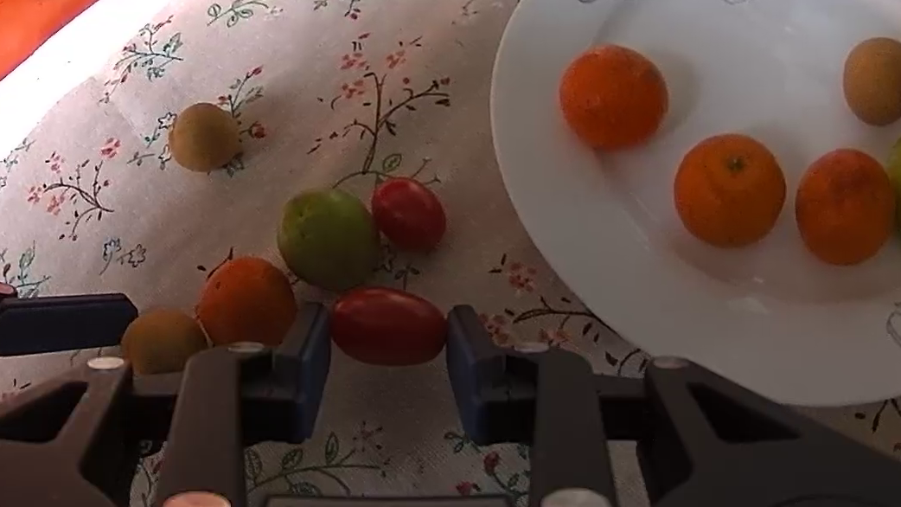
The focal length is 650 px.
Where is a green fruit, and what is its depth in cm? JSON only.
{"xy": [329, 240], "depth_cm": 18.2}
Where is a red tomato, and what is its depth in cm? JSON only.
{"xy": [381, 326], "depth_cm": 13.6}
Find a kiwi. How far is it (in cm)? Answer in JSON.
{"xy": [880, 68], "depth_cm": 15.2}
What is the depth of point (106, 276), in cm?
22.7
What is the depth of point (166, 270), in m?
0.221
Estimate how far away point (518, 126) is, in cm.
19.6
